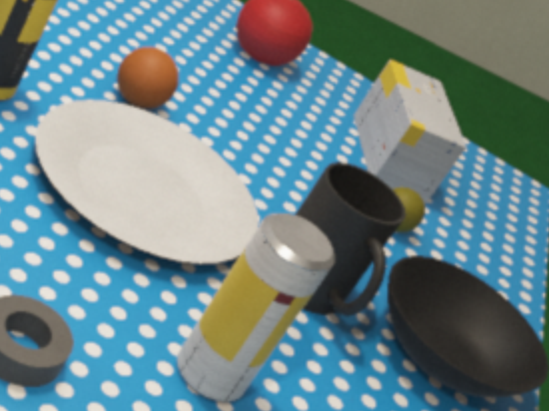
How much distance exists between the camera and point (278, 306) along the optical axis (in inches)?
28.99

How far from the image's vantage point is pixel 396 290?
0.971 meters

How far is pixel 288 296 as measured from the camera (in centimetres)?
73.2

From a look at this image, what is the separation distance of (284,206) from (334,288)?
0.466ft

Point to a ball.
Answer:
(148,78)

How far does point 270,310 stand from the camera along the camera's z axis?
0.738 meters

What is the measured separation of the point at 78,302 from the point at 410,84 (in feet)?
1.713

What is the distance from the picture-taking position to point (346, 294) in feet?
3.048

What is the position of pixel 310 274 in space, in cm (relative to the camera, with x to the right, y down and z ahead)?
(2.2, 4.3, 72.4)

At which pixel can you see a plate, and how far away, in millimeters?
[146,180], 948 millimeters

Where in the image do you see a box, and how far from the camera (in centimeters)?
(408, 130), 112.1 centimeters

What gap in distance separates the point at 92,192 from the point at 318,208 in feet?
0.582

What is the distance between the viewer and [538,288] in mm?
1155

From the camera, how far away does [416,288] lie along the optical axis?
99.6 cm

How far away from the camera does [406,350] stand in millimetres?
929

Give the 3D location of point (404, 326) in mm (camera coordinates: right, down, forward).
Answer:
(100, 93, 907)
